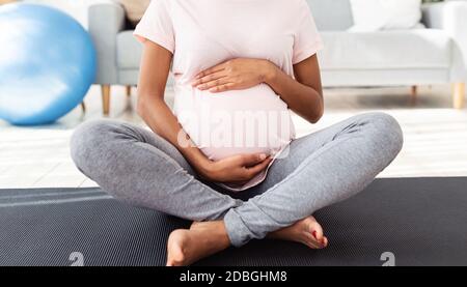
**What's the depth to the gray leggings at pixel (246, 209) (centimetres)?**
Roughly 199.5 centimetres

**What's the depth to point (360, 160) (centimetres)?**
Roughly 198.1 centimetres

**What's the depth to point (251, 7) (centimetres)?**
Roughly 218.3 centimetres

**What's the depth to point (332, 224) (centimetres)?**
Roughly 224.1 centimetres

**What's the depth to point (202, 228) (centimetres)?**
Roughly 197.6 centimetres

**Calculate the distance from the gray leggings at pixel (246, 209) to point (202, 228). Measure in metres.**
Roughly 0.112 metres

